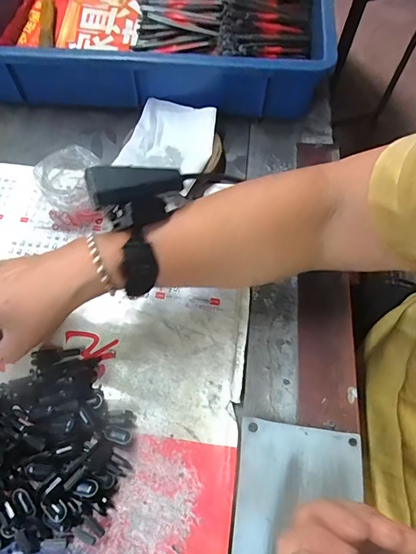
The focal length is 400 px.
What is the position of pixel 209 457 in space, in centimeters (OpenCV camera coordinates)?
(0.1, 14.7, 31.7)

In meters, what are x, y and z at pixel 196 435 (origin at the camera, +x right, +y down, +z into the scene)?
(-0.010, 0.132, 0.326)

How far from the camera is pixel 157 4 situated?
56.5 cm

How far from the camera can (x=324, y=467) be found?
30.9cm

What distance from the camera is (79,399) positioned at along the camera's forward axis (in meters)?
0.320

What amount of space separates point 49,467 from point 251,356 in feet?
0.622

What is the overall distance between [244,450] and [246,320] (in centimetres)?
11.6

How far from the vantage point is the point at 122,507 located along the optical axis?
29.7 centimetres

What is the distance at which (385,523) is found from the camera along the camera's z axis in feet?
0.706

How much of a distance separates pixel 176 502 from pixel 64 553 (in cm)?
9.0

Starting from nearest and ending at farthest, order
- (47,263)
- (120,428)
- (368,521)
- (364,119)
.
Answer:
(368,521) → (47,263) → (120,428) → (364,119)

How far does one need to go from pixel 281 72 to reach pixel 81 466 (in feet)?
1.383

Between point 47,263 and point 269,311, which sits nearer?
point 47,263

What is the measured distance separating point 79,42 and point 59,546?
615 mm

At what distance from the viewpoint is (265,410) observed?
335 mm

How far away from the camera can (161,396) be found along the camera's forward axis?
0.341 m

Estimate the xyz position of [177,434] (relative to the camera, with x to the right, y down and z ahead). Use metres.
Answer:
(-0.026, 0.132, 0.326)

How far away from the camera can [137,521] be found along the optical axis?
0.294 m

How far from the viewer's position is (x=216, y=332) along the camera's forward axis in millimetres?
372

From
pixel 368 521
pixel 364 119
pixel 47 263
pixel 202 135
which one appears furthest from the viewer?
pixel 364 119

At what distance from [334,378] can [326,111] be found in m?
0.325

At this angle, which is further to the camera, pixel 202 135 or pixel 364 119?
pixel 364 119

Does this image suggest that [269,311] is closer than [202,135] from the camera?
Yes
